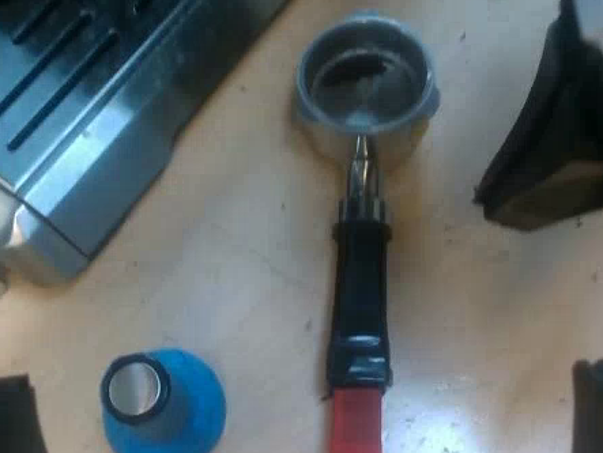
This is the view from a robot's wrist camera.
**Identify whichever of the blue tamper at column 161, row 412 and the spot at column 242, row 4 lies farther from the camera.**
The spot at column 242, row 4.

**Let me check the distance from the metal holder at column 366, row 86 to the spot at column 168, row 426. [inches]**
7 inches.

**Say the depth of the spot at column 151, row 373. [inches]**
11 inches.

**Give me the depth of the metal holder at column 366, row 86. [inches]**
15 inches.

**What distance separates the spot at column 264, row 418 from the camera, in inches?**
14 inches.

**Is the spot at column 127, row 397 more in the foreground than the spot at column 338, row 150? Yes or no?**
Yes.

